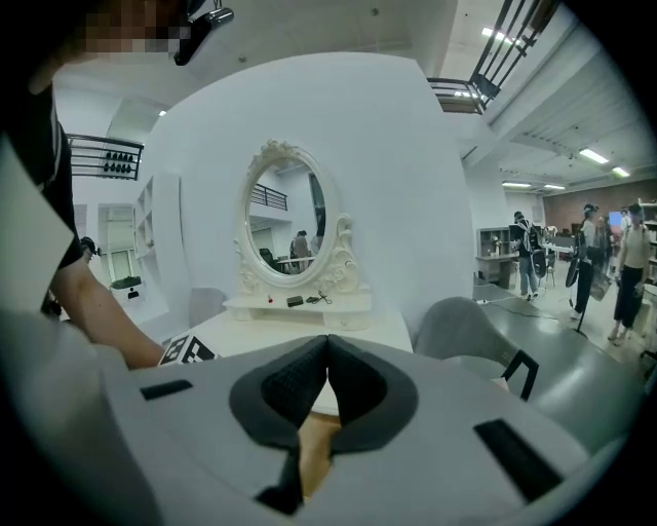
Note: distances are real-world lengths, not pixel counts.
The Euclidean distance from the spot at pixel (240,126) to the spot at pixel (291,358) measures 117 cm.
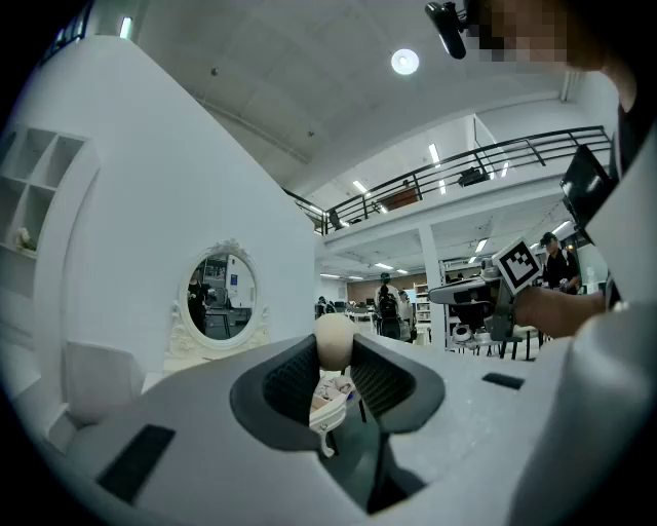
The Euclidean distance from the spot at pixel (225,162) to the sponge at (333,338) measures 147 cm.
